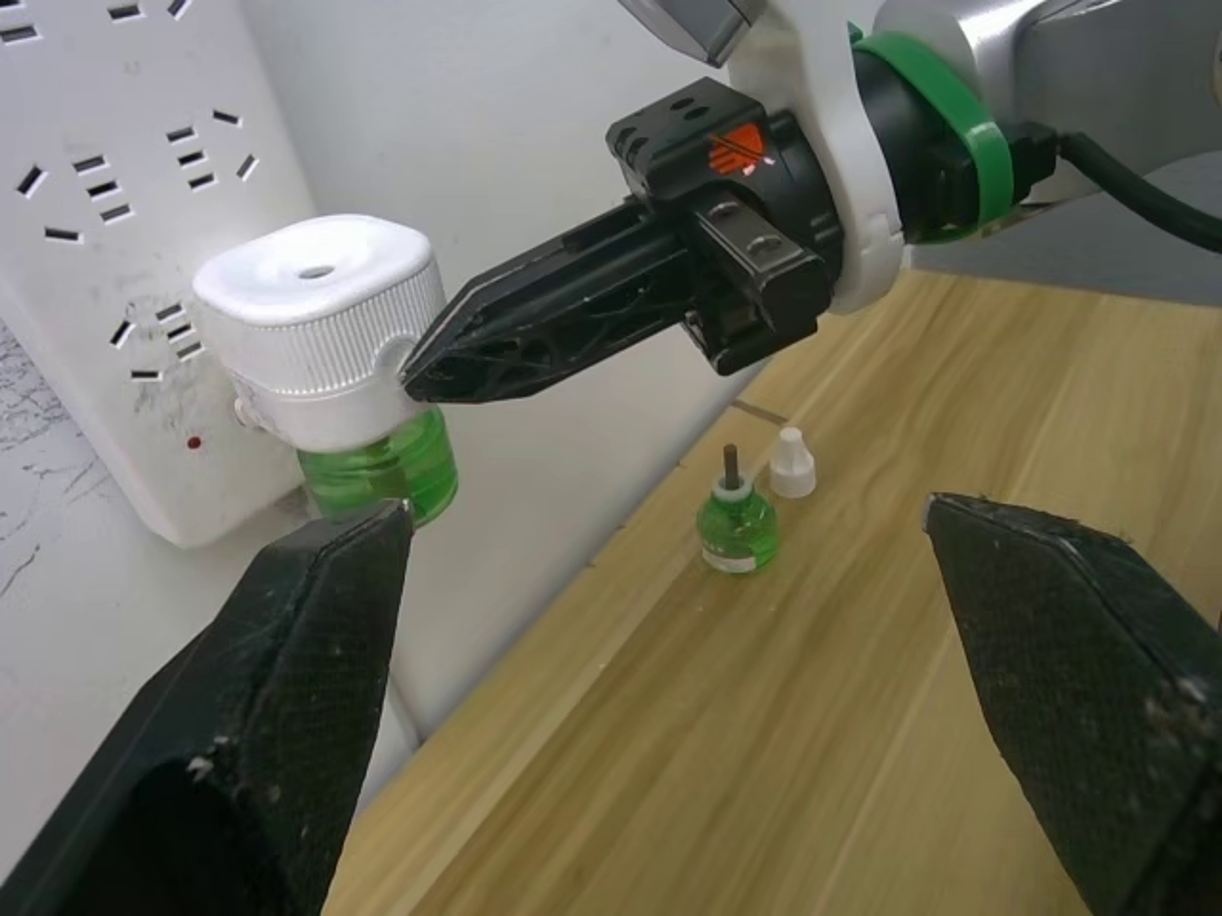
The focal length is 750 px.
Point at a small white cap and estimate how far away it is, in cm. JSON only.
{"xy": [791, 466], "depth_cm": 45.3}
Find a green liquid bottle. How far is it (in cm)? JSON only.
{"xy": [736, 523], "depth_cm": 40.9}
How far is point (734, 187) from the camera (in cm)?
16.5
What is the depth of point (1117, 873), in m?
0.066
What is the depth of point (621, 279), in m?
0.168
